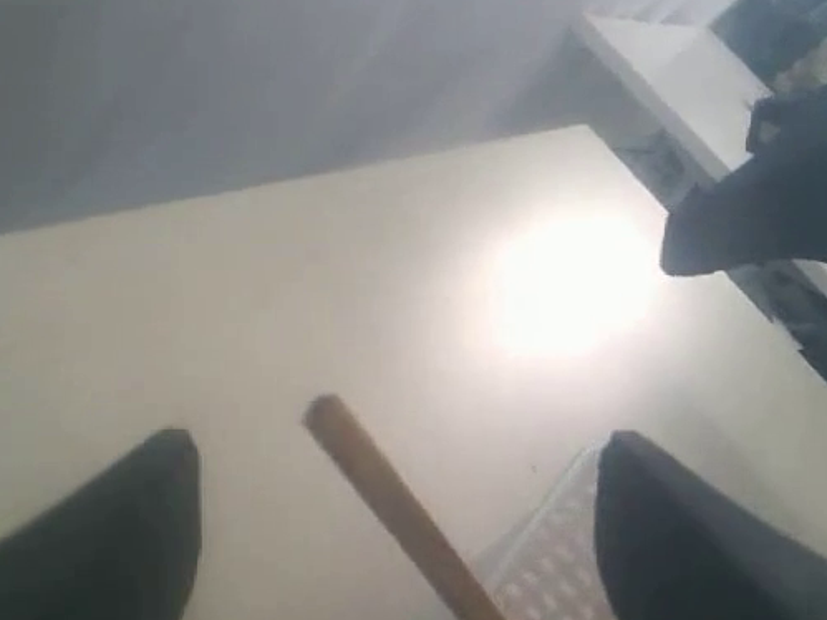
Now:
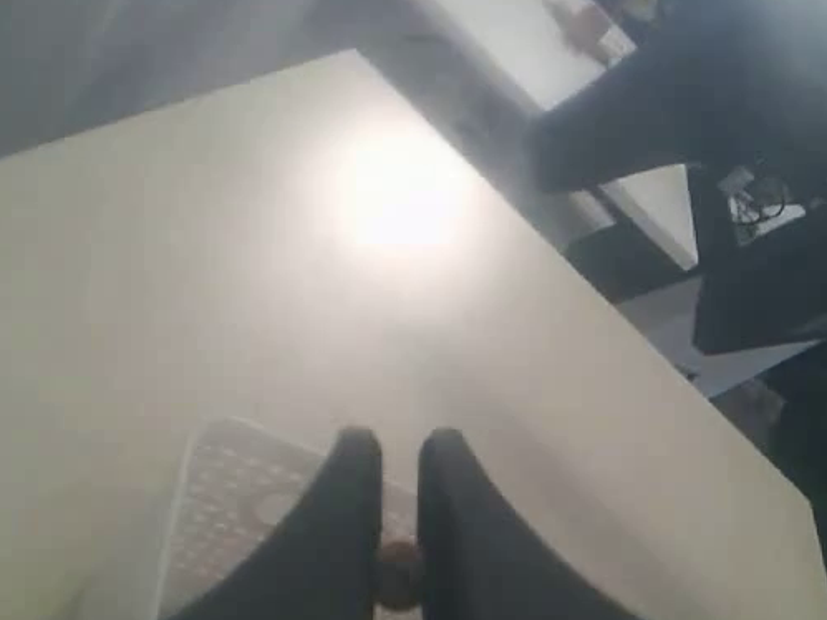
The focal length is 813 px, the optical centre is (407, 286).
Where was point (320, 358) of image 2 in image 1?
[585, 428]
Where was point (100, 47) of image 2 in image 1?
[327, 115]
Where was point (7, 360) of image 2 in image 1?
[295, 375]
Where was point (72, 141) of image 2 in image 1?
[346, 171]
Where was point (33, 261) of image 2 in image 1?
[317, 279]
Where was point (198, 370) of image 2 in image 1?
[469, 418]
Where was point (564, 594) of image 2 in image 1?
on the gripper
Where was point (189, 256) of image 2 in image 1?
[454, 298]
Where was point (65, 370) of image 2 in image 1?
[348, 395]
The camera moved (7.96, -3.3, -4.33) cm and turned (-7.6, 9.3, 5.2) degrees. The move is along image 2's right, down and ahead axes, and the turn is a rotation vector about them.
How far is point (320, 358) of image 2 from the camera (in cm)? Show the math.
Same point in image 1: (585, 428)
Lens distortion: small
Without the rotation = (585, 428) rotated by (7.6, -9.3, -5.2) degrees = (456, 307)
Shift in x = 456 - 320 = 136 px
Pixels from centre = 456 - 407 = 49 px
Depth = (focal length * move right - pixels from centre * move ahead) / shift = (813 * 7.96 - 49 * (-4.33)) / 136 = (6471.48 - (-212.17)) / 136 = 6683.65 / 136 = 49.1 cm
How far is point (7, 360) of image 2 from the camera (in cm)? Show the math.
Same point in image 1: (295, 375)
Lens distortion: small
Without the rotation = (295, 375) rotated by (7.6, -9.3, -5.2) degrees = (161, 284)
Shift in x = 161 - 7 = 154 px
Pixels from centre = 161 - 407 = -246 px
Depth = (focal length * move right - pixels from centre * move ahead) / shift = (813 * 7.96 - (-246) * (-4.33)) / 154 = (6471.48 - 1065.18) / 154 = 5406.3 / 154 = 35.1 cm
